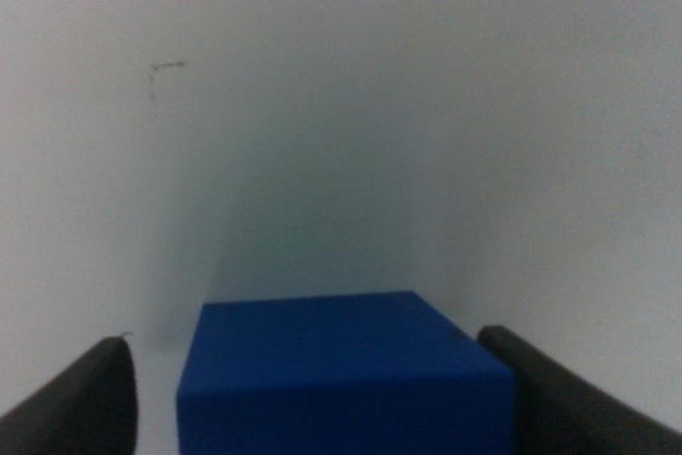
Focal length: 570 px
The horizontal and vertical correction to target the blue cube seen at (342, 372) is 0.2 inches to the right and 0.5 inches up.
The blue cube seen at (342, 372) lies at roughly 4.0 inches from the camera.
